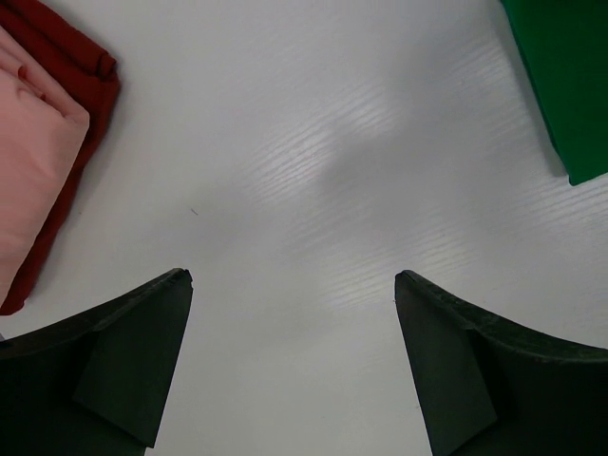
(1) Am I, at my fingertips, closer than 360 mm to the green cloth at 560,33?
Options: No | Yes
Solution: Yes
